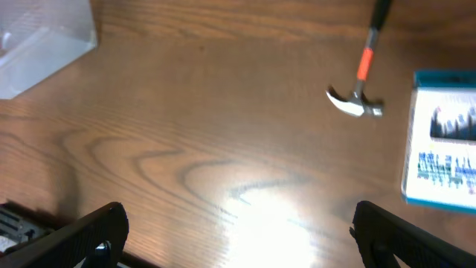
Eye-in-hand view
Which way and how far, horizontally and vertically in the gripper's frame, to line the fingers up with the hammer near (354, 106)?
Right: 5.6 in / down: 0.8 in
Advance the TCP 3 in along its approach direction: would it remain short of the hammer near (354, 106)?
Yes
